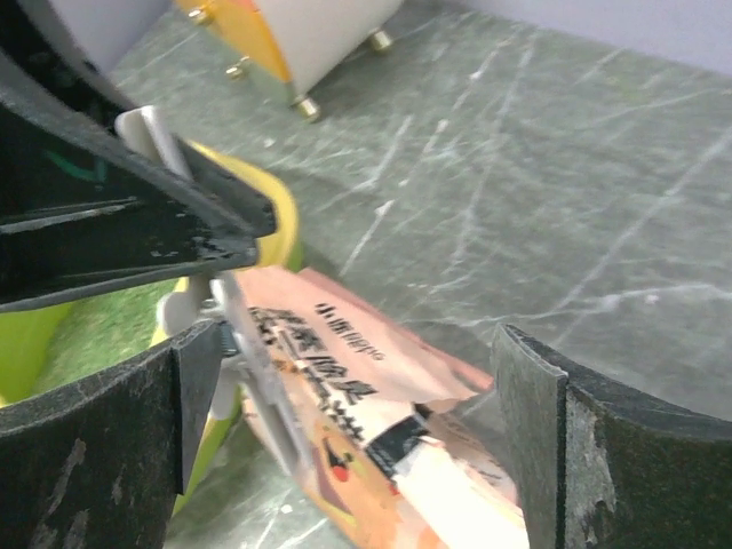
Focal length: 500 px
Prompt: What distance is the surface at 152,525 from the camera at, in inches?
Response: 4.2 inches

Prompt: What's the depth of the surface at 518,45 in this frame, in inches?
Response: 22.1 inches

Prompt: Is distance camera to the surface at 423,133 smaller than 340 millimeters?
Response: no

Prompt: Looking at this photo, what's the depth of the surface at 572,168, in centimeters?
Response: 48.5 centimeters

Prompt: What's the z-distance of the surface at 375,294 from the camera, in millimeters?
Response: 484 millimeters

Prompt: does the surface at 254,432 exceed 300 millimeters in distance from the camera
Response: yes

